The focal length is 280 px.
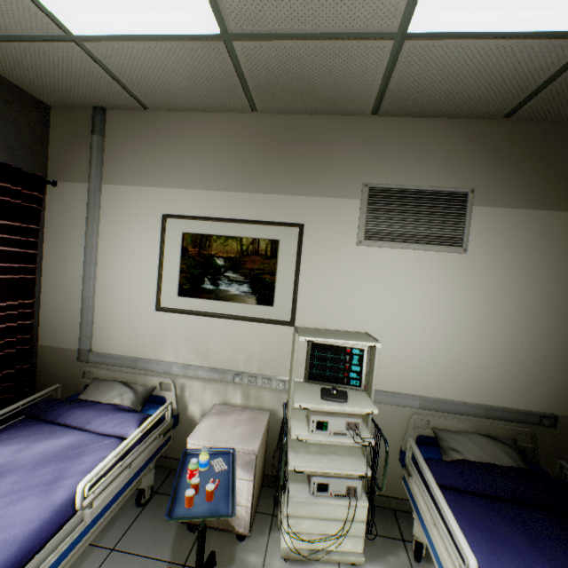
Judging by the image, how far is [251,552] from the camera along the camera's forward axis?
1951 mm

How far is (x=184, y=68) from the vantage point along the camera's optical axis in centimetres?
199

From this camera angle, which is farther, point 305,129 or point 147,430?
point 305,129

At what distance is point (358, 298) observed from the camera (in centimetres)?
243

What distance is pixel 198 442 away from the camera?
6.59 ft

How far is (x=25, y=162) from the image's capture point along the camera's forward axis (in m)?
2.53

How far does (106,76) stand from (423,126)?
251 cm

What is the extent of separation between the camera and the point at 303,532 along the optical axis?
190 cm

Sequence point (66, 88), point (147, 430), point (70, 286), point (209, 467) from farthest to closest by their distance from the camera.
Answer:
point (70, 286), point (66, 88), point (147, 430), point (209, 467)

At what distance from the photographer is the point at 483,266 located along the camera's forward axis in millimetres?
2299

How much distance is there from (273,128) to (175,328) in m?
2.00

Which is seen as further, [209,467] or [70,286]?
[70,286]

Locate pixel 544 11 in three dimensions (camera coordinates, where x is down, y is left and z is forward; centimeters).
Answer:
(-130, -124, 136)

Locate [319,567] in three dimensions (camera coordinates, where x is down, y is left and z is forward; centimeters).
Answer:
(189, -24, 189)

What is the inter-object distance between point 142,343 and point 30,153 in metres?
2.00

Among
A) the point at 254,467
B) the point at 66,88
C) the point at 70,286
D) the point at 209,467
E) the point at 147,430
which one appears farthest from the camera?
the point at 70,286

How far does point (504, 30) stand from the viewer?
148cm

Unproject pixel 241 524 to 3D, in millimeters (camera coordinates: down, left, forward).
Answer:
(1696, 297, 1999)

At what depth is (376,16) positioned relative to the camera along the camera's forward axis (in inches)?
57.6

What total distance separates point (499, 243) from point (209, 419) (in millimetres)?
2723

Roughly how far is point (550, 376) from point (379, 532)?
1.83m

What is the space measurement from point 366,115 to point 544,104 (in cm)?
122

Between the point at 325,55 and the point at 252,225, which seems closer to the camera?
the point at 325,55
